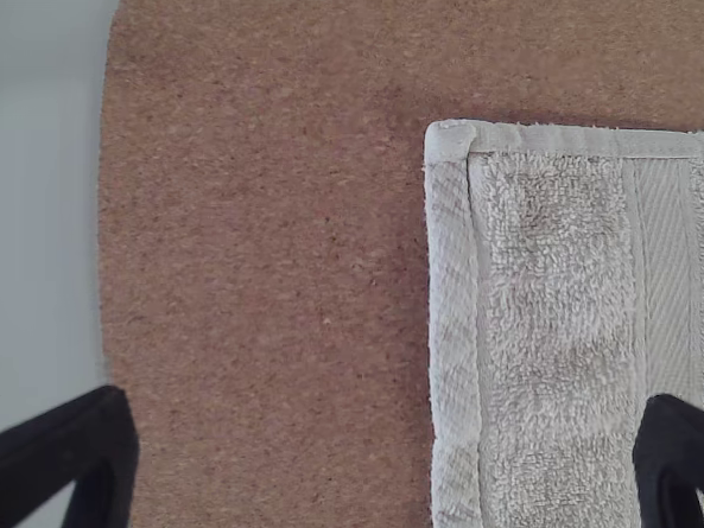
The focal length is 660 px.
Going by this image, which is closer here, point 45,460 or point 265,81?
point 45,460

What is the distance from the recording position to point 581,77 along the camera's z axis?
7.35 inches

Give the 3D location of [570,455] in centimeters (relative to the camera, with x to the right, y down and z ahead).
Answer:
(6.3, 5.6, 17.5)

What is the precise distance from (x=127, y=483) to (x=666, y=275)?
0.16 m

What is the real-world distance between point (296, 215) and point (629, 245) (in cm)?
9.8

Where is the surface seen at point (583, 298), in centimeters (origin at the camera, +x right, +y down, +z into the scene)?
(6.6, 1.0, 17.9)

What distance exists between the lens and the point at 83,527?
80mm

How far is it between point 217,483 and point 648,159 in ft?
0.53

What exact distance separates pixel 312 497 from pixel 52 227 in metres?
0.11

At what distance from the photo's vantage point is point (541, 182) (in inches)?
7.14

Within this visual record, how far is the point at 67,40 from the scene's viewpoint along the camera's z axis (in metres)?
0.18

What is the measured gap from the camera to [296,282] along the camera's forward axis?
177 mm

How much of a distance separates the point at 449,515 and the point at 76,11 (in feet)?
0.65

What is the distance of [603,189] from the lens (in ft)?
0.60

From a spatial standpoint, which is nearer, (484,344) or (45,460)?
(45,460)

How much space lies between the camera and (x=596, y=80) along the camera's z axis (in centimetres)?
18.7

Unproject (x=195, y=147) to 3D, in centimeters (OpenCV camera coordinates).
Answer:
(-4.5, -3.3, 18.0)

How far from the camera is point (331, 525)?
0.17 m

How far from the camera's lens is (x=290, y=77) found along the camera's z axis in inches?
7.19

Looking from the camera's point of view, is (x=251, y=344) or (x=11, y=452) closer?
(x=11, y=452)

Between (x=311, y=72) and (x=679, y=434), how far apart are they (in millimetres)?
143
